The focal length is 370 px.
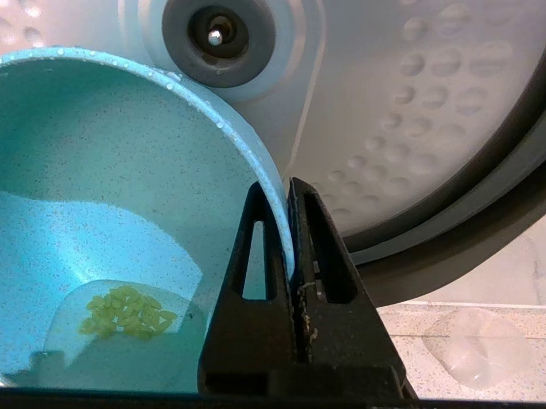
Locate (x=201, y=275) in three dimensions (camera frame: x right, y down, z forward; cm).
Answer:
(-3.4, 3.3, 17.1)

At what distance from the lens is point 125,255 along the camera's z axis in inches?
6.75

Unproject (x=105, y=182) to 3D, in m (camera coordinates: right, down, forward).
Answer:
(-0.077, -0.010, 0.162)

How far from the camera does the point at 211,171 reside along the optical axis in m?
0.149

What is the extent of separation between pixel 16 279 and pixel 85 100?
0.083 m

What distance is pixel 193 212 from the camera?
16.3cm

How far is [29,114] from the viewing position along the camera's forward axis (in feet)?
0.420

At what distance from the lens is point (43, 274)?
15.9 cm

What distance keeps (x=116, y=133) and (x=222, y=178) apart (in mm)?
48

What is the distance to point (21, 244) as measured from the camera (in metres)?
0.154

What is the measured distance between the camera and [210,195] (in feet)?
0.511

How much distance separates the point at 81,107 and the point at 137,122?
0.073 feet

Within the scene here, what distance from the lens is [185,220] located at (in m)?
0.165

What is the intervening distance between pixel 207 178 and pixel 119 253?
6.1cm

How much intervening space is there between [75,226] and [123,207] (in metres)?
0.026

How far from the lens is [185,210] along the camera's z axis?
163 millimetres

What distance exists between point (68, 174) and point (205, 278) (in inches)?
3.06

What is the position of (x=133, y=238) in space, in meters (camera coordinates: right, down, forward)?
(-0.067, 0.016, 0.170)
